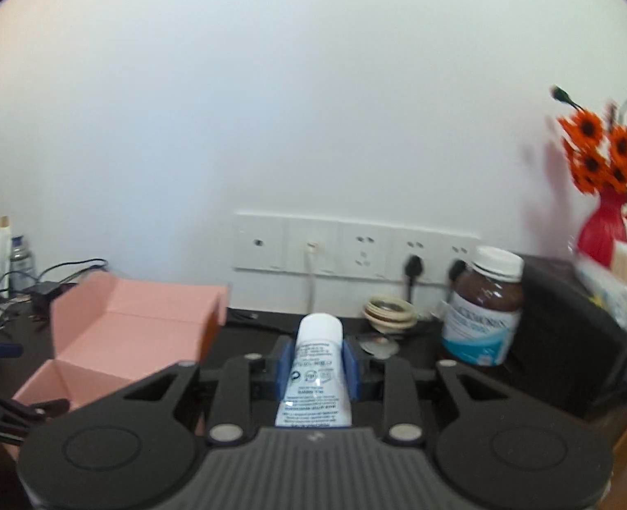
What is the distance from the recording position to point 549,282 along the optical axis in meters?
0.317

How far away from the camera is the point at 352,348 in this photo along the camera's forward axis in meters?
0.117

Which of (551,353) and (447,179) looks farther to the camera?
(447,179)

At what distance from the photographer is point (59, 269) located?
20.15 inches

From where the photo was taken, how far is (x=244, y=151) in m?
0.458

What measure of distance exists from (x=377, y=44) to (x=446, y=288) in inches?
17.28

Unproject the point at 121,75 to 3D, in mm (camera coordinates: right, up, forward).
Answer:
(-361, 347, 416)

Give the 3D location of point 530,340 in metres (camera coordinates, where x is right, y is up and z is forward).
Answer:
(0.300, -0.113, 0.330)

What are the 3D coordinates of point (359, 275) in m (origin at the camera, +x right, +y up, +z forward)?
(0.076, -0.033, 0.497)

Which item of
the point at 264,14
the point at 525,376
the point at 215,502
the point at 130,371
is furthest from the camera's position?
the point at 264,14

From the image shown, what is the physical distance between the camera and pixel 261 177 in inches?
18.43

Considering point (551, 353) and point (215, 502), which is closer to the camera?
point (215, 502)

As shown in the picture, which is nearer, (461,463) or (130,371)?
(461,463)

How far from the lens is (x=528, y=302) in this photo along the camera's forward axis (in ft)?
1.145

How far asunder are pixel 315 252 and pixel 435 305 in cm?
23.6

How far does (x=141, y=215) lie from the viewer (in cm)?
48.4

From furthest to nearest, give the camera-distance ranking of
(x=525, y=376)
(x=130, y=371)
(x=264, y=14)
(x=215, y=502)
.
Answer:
1. (x=264, y=14)
2. (x=525, y=376)
3. (x=130, y=371)
4. (x=215, y=502)

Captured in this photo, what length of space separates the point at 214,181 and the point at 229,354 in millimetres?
273

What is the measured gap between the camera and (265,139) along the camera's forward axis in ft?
1.486

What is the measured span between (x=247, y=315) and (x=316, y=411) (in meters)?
0.396

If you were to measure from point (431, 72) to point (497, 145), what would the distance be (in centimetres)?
17.2

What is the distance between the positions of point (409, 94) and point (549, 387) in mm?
473

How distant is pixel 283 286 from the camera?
510 millimetres
